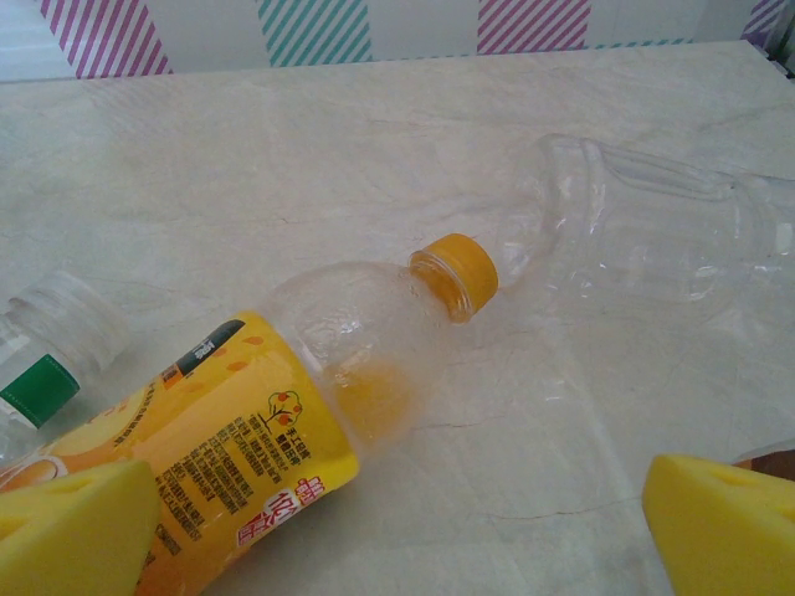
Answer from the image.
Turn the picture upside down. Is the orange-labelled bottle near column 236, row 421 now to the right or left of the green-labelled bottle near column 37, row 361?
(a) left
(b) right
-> a
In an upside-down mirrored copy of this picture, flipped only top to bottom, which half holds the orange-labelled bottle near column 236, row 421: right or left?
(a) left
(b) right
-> a
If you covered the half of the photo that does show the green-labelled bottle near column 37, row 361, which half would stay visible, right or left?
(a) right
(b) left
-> a
